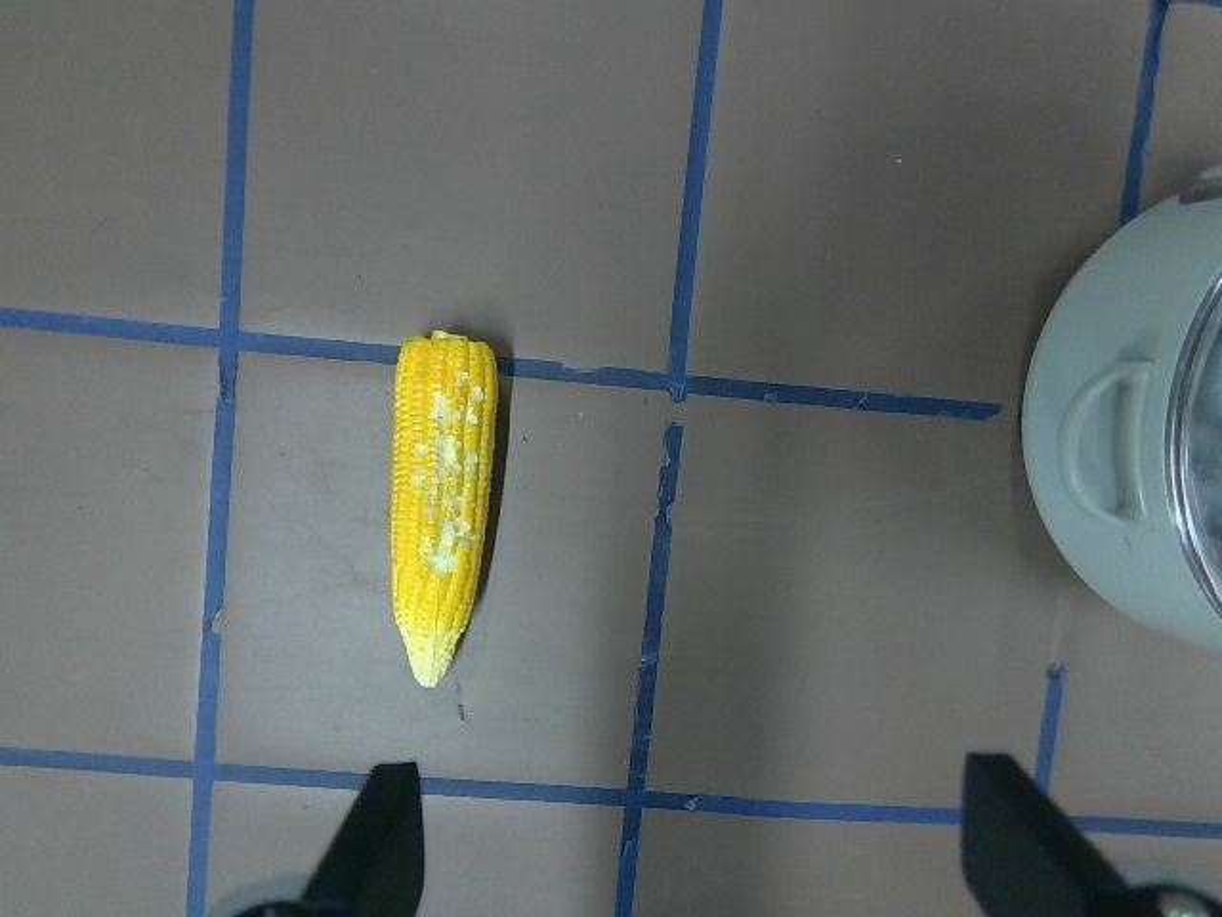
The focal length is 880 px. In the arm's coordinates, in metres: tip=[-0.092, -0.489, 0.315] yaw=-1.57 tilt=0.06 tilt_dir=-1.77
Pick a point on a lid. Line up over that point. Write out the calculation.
Lid: pixel (1194, 434)
Going straight down, the gripper lands at: (603, 495)
Gap right in the picture ≈ 0.243 m
Gap up in the picture ≈ 0.043 m
Picture right, in the arm's axes = (cos(yaw), sin(yaw)) = (cos(-1.57), sin(-1.57)) = (0.001, -1.000)
Picture up, in the arm's axes = (-sin(yaw), cos(yaw)) = (1.000, 0.001)
Move = gap right × picture right + gap up × picture up = 0.243 × (0.001, -1.000) + 0.043 × (1.000, 0.001) = (0.043, -0.243) m
New position = tip + move = (-0.092, -0.489) + (0.043, -0.243) = (-0.049, -0.732) m
Distance to move = √(0.043² + (-0.243)²) = 0.247 m
Lined up before the move (within 0.02 m)? 0.247 ≥ 0.02, so no
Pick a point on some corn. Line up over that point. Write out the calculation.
Corn: pixel (447, 371)
Going straight down, the gripper lands at: (603, 495)
Gap right in the picture ≈ -0.079 m
Gap up in the picture ≈ 0.069 m
Picture right, in the arm's axes = (cos(yaw), sin(yaw)) = (cos(-1.57), sin(-1.57)) = (0.001, -1.000)
Picture up, in the arm's axes = (-sin(yaw), cos(yaw)) = (1.000, 0.001)
Move = gap right × picture right + gap up × picture up = -0.079 × (0.001, -1.000) + 0.069 × (1.000, 0.001) = (0.069, 0.079) m
New position = tip + move = (-0.092, -0.489) + (0.069, 0.079) = (-0.023, -0.410) m
Distance to move = √(0.069² + 0.079²) = 0.105 m
Lined up before the move (within 0.02 m)? 0.105 ≥ 0.02, so no
